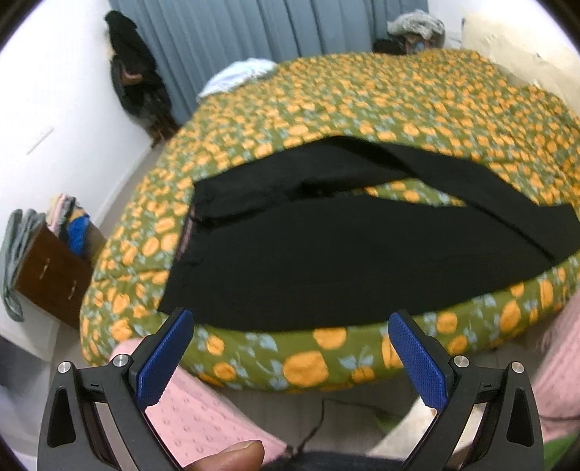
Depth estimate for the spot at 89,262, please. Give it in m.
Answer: around 1.048 meters
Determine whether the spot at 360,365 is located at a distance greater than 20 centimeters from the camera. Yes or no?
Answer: yes
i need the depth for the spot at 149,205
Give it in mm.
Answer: around 560 millimeters
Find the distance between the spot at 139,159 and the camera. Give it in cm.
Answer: around 210.6 centimeters
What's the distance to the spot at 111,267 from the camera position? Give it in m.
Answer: around 0.441 meters
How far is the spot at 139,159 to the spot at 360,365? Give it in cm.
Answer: around 273.2 centimeters
